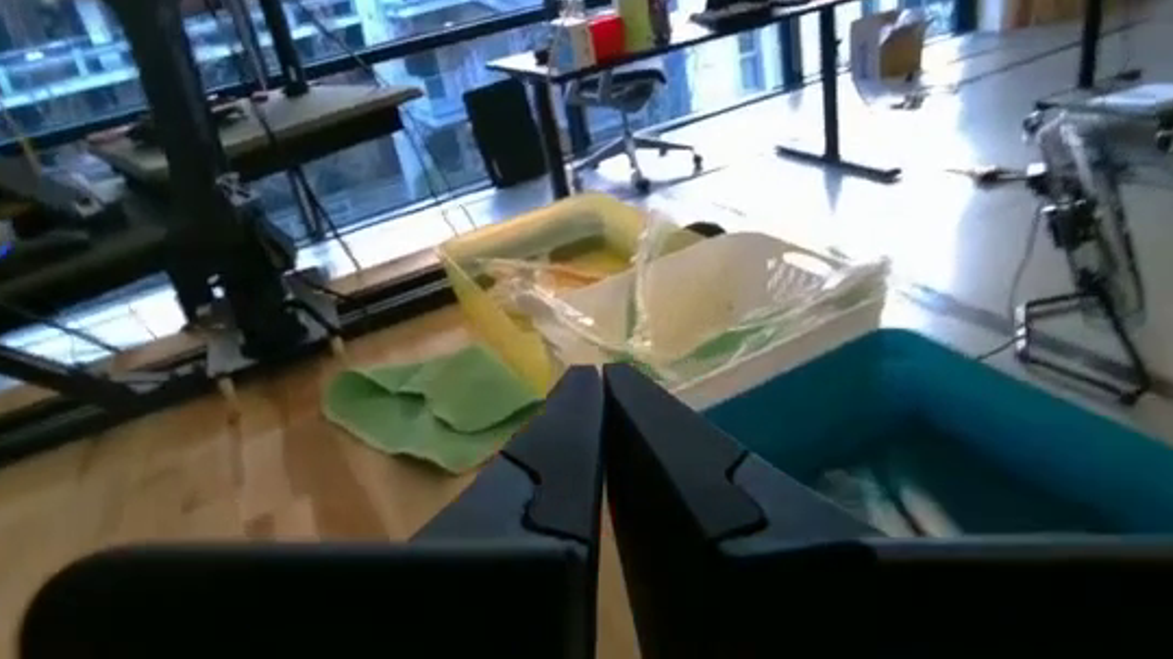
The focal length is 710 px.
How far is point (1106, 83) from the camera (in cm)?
319.0
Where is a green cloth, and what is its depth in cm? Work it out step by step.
Pixel: (438, 409)
Edge pixels: (349, 432), (533, 395)
Size in the image = √((533 − 349)² + (432 − 395)²) = 188 px
Actual size ≈ 14.8 cm
Distance from the camera = focal length × actual size ÷ size in the image = 710 × 14.8 ÷ 188 = 55.9 cm
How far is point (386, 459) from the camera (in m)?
0.511
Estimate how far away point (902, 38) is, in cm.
424.6
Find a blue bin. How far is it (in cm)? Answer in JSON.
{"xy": [888, 390], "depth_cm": 41.9}
